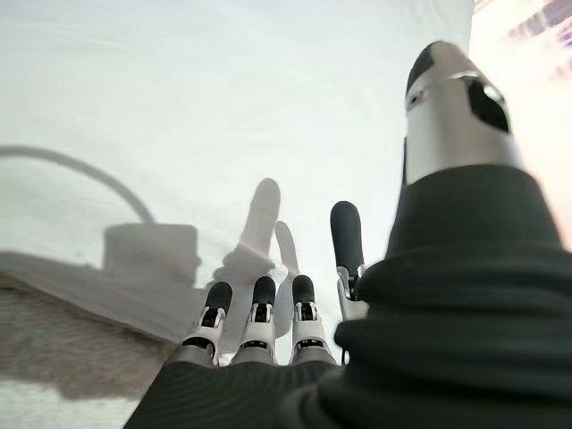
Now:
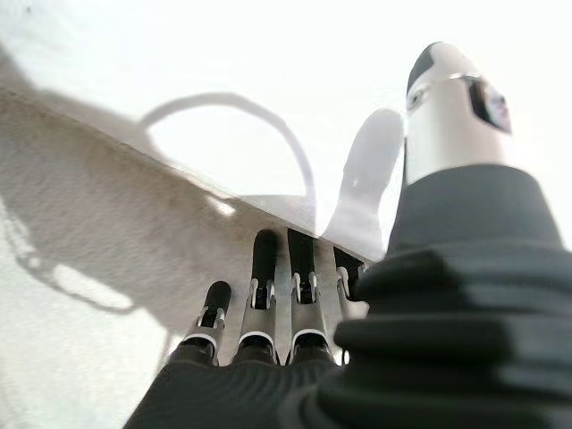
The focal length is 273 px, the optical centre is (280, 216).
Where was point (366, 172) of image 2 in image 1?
[113, 237]
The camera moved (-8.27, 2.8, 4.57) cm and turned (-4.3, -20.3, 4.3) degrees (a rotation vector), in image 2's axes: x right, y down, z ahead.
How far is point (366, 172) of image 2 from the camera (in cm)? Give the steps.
In image 1: (113, 237)
Lens distortion: small
Without the rotation = (113, 237) rotated by (4.3, 20.3, -4.3) degrees = (227, 222)
Parallax in x = 227 − 366 = -139 px
Pixels from centre = 227 − 280 = -53 px
Depth = (focal length × move right − pixels from centre × move ahead) ÷ parallax = (273 × (-8.27) − (-53) × 4.57) ÷ (-139) = (-2257.71 − (-242.21)) ÷ (-139) = -2015.5 ÷ (-139) = 14.5 cm
